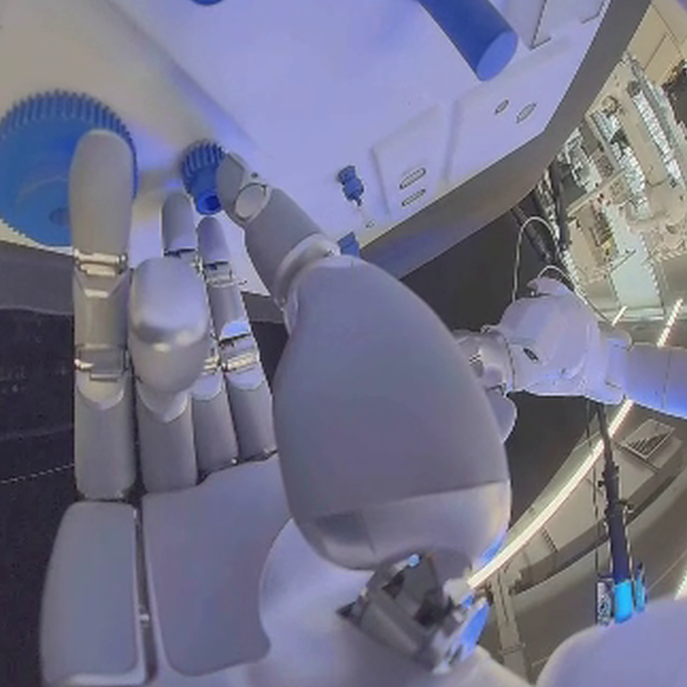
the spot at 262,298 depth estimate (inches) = 13.3
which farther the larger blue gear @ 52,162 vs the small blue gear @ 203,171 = small blue gear
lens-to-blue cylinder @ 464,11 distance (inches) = 2.2
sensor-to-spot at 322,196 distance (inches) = 7.6
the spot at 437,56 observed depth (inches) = 4.4
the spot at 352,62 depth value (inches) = 3.6
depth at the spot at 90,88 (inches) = 2.0
